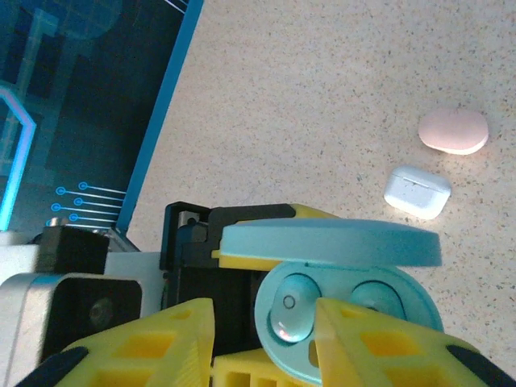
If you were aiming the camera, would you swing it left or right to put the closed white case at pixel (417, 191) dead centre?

Right.

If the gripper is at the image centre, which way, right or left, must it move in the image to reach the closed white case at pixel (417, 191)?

Right.

